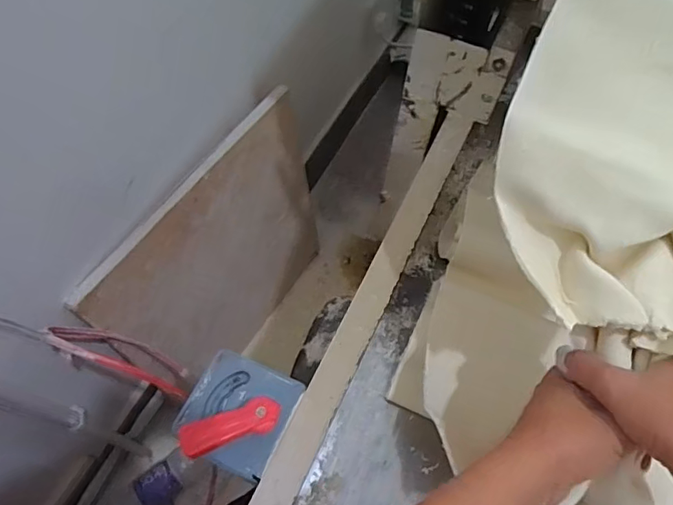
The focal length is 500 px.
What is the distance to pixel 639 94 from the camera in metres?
0.324

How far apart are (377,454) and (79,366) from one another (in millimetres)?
475

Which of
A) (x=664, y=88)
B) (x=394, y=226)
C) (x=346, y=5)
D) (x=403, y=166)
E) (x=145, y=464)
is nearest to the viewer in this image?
(x=664, y=88)

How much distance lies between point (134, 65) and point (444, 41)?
1.169 feet

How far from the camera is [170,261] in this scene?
756mm

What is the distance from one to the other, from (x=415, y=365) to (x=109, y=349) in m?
0.457

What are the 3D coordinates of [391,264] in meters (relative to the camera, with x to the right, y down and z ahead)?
(0.059, 0.013, 0.534)

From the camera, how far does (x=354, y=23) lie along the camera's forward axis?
1276 millimetres

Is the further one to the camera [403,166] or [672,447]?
[403,166]

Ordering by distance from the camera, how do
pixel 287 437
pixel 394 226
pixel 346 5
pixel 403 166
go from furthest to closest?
pixel 346 5, pixel 403 166, pixel 394 226, pixel 287 437

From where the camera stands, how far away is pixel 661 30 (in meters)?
0.322

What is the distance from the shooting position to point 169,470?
912 millimetres

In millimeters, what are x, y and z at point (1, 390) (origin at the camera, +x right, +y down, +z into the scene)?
(-418, 172, 622)

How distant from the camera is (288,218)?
1.015 metres

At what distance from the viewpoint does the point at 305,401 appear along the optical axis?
460mm

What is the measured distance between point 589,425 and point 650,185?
0.517 ft

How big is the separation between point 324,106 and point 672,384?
3.852ft

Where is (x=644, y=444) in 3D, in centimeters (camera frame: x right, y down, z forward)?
(18.0, 11.2, 29.1)

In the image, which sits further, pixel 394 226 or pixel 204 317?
pixel 204 317

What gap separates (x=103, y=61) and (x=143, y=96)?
88 mm

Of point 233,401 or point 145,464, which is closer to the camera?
point 233,401

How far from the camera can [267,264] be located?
3.353 ft

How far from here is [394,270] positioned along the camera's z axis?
53.1 centimetres
